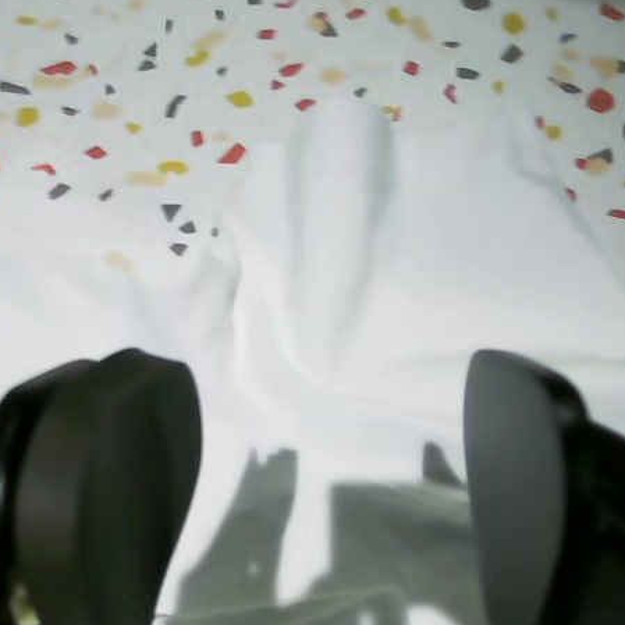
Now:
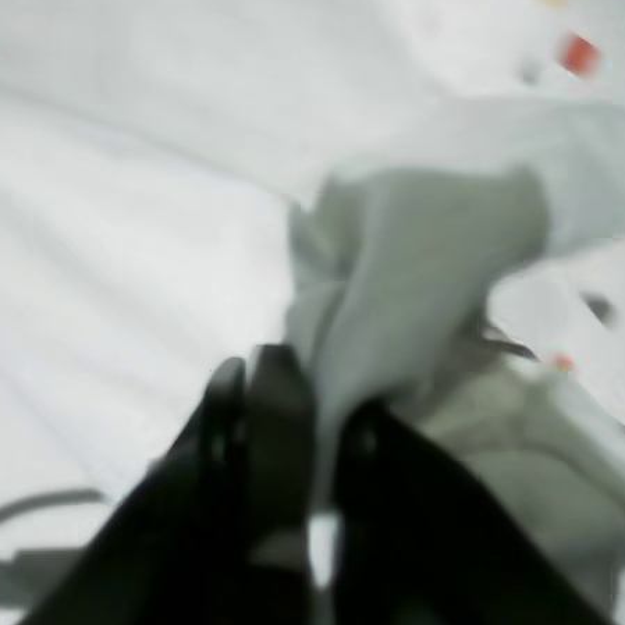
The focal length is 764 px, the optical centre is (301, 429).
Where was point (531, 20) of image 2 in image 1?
out of view
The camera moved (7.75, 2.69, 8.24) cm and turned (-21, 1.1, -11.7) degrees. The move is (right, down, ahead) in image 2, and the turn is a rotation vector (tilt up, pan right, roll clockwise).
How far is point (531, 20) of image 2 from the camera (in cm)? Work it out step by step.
Match in image 1: out of view, so can't triangulate
Depth by eye ≈ 19.6 cm
